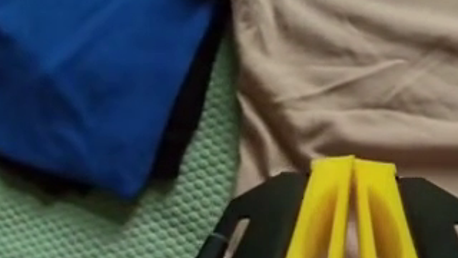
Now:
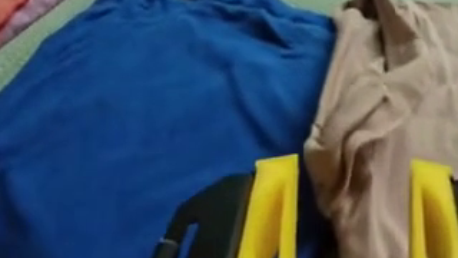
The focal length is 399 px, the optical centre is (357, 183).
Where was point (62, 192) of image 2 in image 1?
[32, 11]
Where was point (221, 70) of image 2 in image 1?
out of view
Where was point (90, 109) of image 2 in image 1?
out of view
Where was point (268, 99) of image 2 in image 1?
out of view
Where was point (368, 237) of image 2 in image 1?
out of view
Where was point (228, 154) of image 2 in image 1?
out of view
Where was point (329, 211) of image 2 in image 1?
out of view
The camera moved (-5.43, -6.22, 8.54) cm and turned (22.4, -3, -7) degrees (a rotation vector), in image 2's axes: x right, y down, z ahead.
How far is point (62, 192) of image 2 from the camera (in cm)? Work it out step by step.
Same point in image 1: (32, 11)
Lens distortion: too large to triangulate
Estimated depth: about 18.2 cm
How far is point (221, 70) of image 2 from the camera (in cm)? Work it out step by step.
Same point in image 1: out of view, so can't triangulate
Estimated depth: about 25.1 cm
